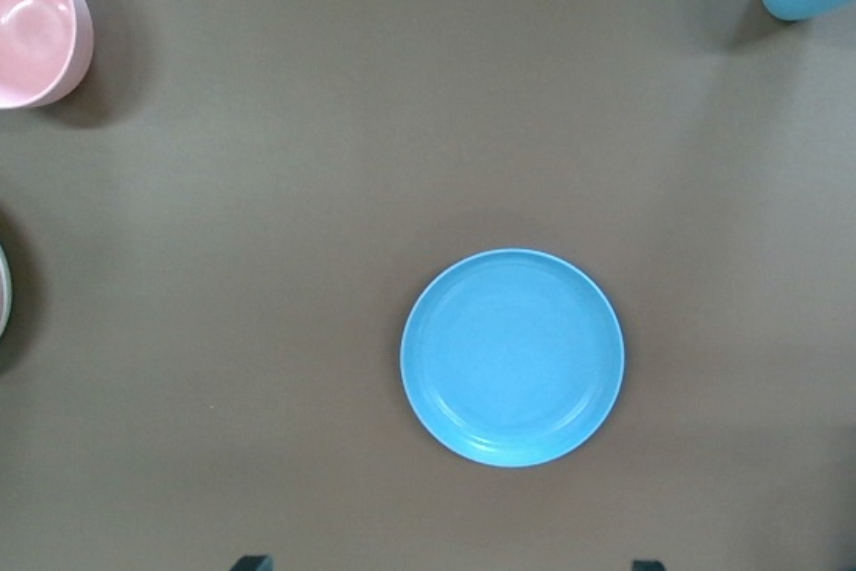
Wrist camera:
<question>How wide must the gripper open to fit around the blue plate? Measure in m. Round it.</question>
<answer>Something like 0.20 m.</answer>
